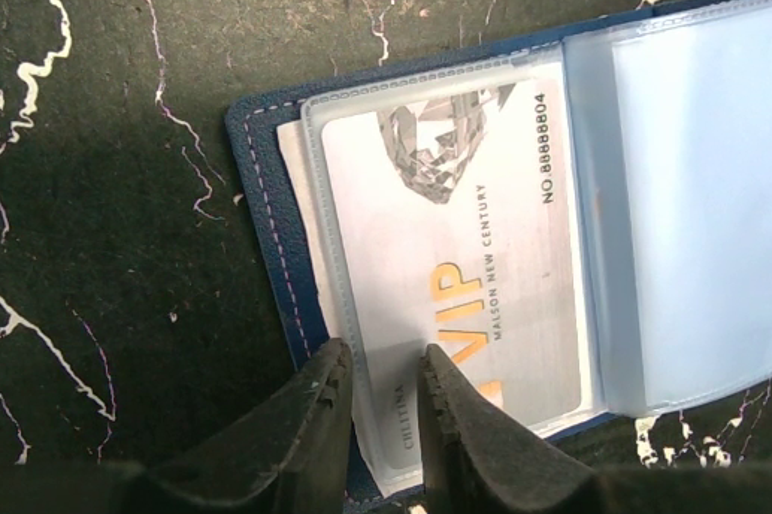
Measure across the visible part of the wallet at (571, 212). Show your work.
Actual size ~ 9.7 cm
Opposite edges: (530, 34), (619, 414)
Size in the image = sqrt((619 - 530)**2 + (414 - 34)**2) = 390 px
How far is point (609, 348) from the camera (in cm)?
16.2
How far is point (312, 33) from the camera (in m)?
0.134
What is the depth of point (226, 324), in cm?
14.4
